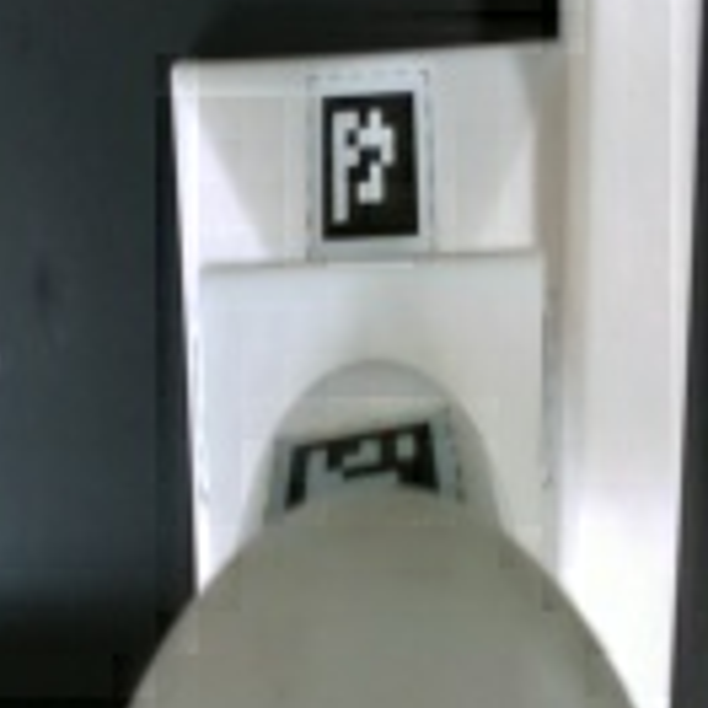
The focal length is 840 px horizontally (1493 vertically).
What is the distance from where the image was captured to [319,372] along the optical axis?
13.8cm

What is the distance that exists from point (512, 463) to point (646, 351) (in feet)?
0.148

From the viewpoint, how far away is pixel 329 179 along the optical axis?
0.586ft

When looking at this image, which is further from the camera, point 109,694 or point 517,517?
point 109,694

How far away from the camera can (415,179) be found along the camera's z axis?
17.8 centimetres

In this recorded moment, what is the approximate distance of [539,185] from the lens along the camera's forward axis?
0.596 ft

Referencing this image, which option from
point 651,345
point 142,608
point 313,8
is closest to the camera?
point 651,345

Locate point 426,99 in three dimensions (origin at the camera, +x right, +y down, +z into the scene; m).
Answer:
(0.015, -0.031, 0.181)

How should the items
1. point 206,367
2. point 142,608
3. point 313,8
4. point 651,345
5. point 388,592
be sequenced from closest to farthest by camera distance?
point 388,592, point 206,367, point 651,345, point 313,8, point 142,608

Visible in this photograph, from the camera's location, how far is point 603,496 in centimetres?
17.7

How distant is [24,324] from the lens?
204mm

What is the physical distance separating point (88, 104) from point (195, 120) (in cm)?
2.9

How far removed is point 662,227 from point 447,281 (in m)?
0.055

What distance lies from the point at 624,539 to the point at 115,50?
128 mm

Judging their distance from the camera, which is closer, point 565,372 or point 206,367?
point 206,367

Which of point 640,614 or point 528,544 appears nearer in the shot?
point 528,544

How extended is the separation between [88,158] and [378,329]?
0.092 m

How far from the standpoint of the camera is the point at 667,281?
0.551 feet

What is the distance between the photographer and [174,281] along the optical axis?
0.202 m

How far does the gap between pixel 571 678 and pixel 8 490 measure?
0.544 ft

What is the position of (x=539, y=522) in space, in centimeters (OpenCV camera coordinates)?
(3.2, 1.6, 14.3)

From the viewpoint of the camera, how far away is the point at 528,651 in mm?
83

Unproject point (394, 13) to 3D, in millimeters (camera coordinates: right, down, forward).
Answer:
(9, -43, 192)
